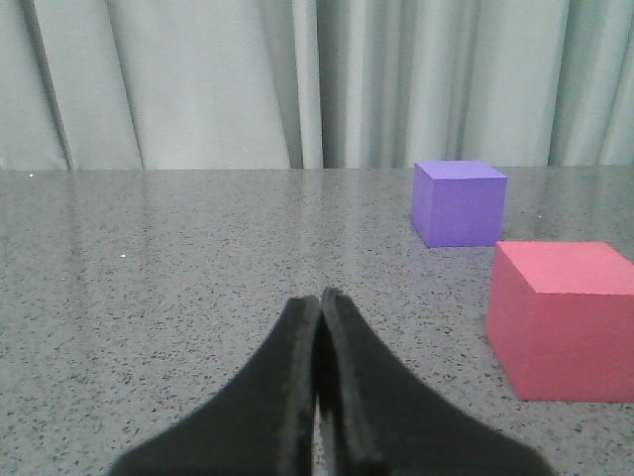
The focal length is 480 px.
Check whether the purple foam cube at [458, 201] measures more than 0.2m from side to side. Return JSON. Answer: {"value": false}
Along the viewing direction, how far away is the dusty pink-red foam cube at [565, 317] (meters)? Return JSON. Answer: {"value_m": 0.219}
